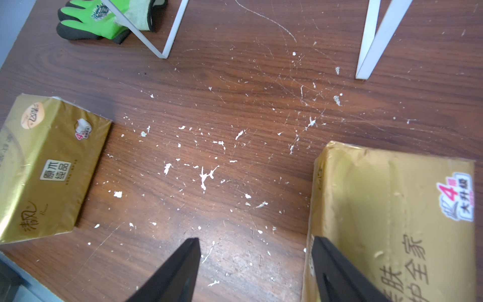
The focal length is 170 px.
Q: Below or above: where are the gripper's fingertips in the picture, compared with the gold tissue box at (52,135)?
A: below
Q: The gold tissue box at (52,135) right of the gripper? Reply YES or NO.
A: NO
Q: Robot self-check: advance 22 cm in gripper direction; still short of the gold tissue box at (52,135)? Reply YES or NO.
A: NO
